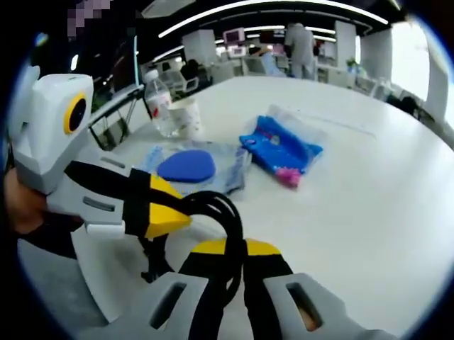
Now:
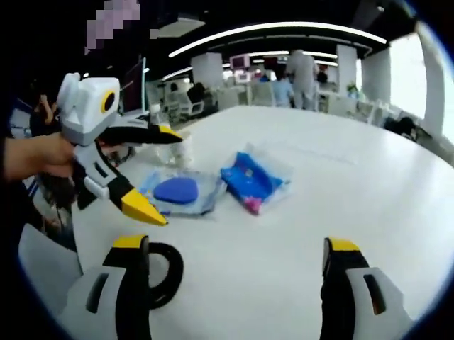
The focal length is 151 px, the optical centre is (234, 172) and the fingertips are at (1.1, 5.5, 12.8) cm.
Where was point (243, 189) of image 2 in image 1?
[273, 159]
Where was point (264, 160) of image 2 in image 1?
[293, 125]
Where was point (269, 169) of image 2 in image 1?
[301, 135]
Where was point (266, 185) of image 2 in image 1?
[300, 153]
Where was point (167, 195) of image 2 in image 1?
[175, 173]
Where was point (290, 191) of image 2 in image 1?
[323, 161]
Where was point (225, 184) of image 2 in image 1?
[249, 154]
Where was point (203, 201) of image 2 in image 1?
[224, 177]
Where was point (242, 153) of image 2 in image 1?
[264, 117]
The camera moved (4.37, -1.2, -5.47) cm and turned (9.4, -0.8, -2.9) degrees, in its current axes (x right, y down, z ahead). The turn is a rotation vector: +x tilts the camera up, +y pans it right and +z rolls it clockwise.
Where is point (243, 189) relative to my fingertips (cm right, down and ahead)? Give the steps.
In image 1: (273, 159)
Lens distortion: small
With the camera's turn undone = (273, 159) rotated by (-9.4, 0.8, 2.9) degrees = (275, 186)
Disparity in x = 275 − 243 = 32 px
Pixels from centre = 275 − 234 = 41 px
Depth = (focal length × move right − pixels from centre × move ahead) ÷ disparity = (151 × 4.37 − 41 × (-5.47)) ÷ 32 = (659.87 − (-224.27)) ÷ 32 = 884.14 ÷ 32 = 27.6 cm
Right of the camera ≈ 1.8 cm
Down from the camera ≈ 3.1 cm
From the fingertips = (right, down, depth) − fingertips = (1.8, 3.1, 27.6) − (1.1, 5.5, 12.8) = (0.7, -2.4, 14.8) cm
Between the fingers? no
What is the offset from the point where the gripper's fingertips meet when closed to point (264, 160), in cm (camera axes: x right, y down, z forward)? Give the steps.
In image 1: (293, 125)
Lens distortion: too large to triangulate
Estimated depth ≈ 28.4 cm
Right of the camera ≈ 5.8 cm
Down from the camera ≈ -2.3 cm
From the fingertips = (right, down, depth) − fingertips = (5.8, -2.3, 28.4) − (1.1, 5.5, 12.8) = (4.7, -7.8, 15.6) cm
Between the fingers? no
